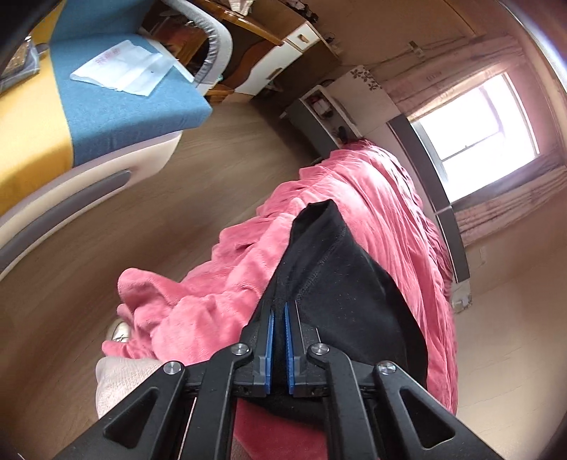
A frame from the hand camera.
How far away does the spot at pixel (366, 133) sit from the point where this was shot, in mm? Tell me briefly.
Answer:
Seen from the camera, the spot at pixel (366, 133) lies at a depth of 1615 millimetres.
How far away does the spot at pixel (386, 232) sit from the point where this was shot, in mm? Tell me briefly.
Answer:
Seen from the camera, the spot at pixel (386, 232) lies at a depth of 409 millimetres.
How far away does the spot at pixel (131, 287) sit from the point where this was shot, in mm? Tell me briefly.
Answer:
Seen from the camera, the spot at pixel (131, 287) lies at a depth of 165 millimetres.
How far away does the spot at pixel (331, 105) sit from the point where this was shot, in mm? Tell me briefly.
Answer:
Seen from the camera, the spot at pixel (331, 105) lies at a depth of 1463 millimetres.
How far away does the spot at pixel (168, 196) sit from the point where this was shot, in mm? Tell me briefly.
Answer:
Seen from the camera, the spot at pixel (168, 196) lies at a depth of 671 millimetres.
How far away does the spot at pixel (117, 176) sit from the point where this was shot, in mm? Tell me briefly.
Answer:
Seen from the camera, the spot at pixel (117, 176) lies at a depth of 385 millimetres.
